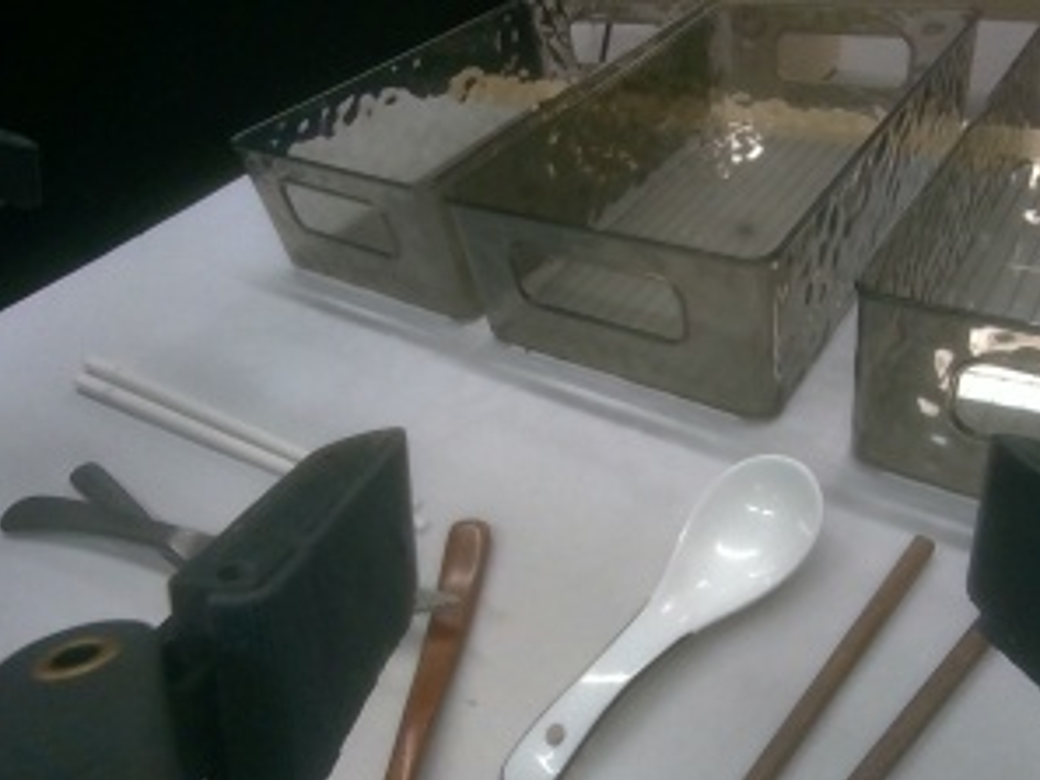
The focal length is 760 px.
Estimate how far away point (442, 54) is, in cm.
50.4
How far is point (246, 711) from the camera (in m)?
0.066
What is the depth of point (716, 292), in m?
0.268
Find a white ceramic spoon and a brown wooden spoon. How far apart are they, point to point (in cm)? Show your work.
White ceramic spoon: pixel (751, 533), depth ≈ 26.7 cm
Brown wooden spoon: pixel (467, 550), depth ≈ 27.2 cm
Gap across the image ≈ 10.1 cm
Depth gap = 27.2 - 26.7 = 0.5 cm
Total distance = √(gap across the image² + depth gap²) = √(10.1² + 0.5²) = 10.1 cm
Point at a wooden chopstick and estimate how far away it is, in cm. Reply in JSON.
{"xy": [908, 568], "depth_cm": 24.5}
